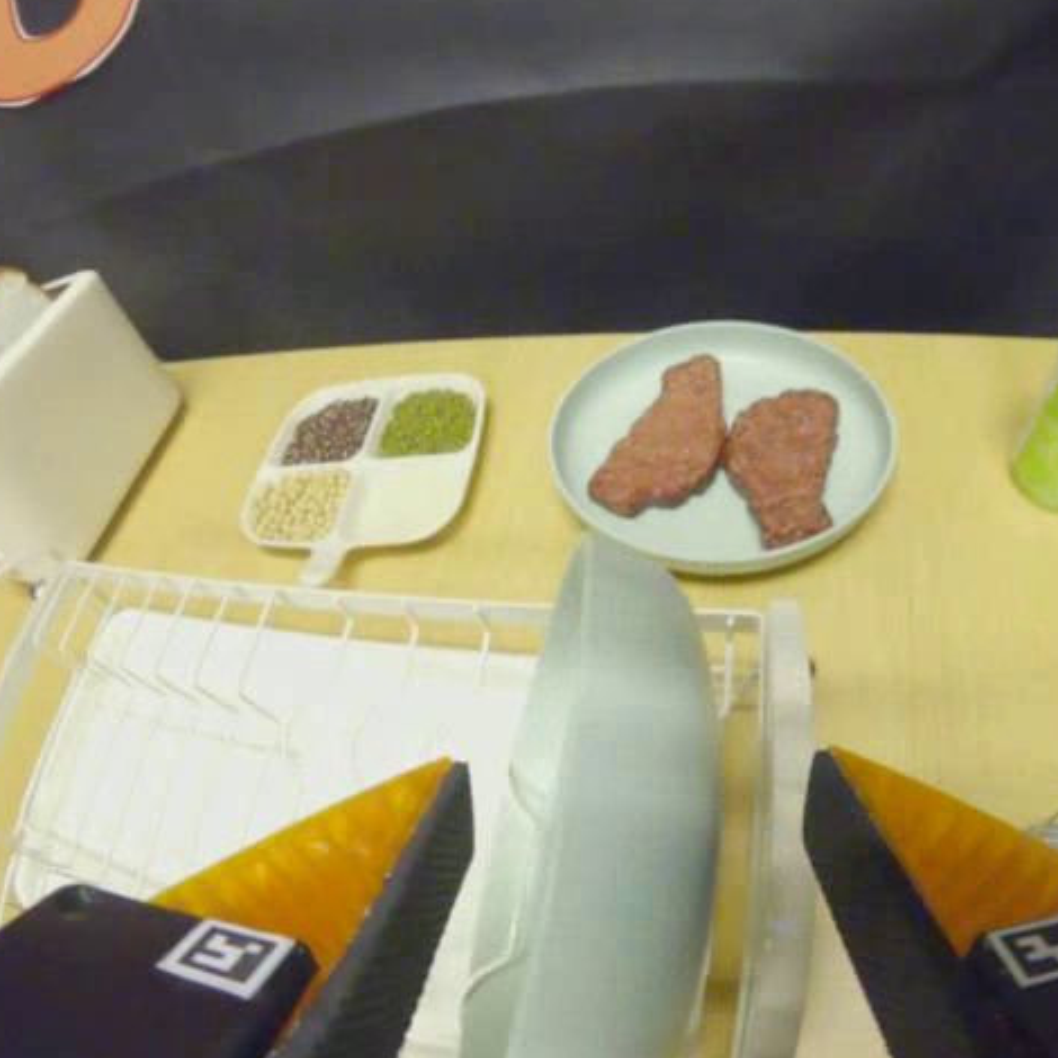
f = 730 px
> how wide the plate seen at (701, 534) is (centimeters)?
20.3
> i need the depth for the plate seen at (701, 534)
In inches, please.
15.3
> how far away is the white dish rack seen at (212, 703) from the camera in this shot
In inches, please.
12.5
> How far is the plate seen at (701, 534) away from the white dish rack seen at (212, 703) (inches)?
11.2
